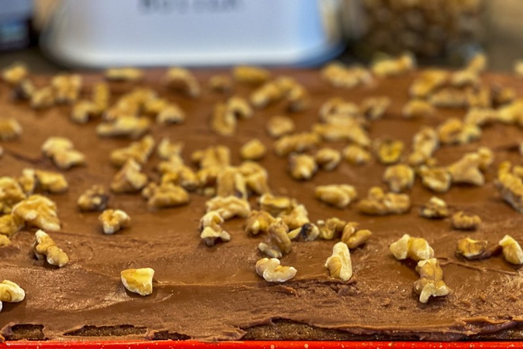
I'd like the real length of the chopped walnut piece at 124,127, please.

around 28 millimeters

